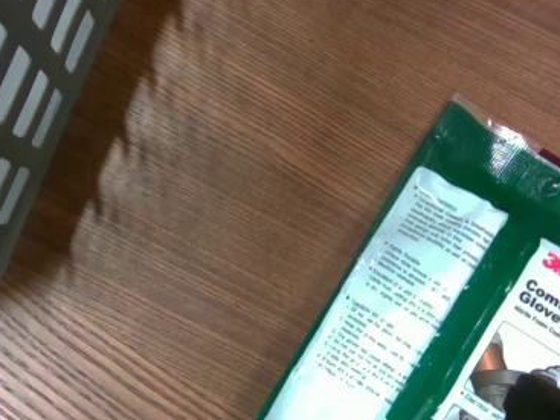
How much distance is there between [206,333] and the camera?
25.4 cm

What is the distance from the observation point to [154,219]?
0.259 m

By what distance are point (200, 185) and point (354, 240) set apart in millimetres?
86

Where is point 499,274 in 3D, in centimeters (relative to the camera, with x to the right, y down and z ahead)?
(10.9, 3.2, 25.0)

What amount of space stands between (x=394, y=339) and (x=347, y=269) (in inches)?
1.66

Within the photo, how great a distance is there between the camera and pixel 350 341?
0.797 feet

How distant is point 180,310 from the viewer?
25.5cm

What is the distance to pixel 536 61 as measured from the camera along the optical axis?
0.920ft

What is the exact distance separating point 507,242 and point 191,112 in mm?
176

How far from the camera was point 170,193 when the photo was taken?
26.1 cm

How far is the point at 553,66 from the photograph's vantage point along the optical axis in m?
0.281

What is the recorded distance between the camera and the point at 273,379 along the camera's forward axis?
0.253m

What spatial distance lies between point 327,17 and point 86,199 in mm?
163

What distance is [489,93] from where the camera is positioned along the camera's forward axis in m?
0.277

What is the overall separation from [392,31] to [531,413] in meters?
0.234

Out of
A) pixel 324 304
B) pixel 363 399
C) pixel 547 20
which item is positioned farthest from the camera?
pixel 547 20

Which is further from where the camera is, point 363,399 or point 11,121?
point 363,399

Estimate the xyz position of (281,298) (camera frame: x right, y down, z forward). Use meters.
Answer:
(0.000, 0.046, 0.258)

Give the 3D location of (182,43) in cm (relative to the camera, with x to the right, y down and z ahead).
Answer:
(-5.3, -9.0, 27.0)

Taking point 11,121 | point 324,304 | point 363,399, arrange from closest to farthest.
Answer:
1. point 11,121
2. point 363,399
3. point 324,304

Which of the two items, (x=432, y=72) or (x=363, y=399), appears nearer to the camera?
(x=363, y=399)

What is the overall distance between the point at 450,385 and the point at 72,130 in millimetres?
234

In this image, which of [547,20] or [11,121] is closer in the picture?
[11,121]
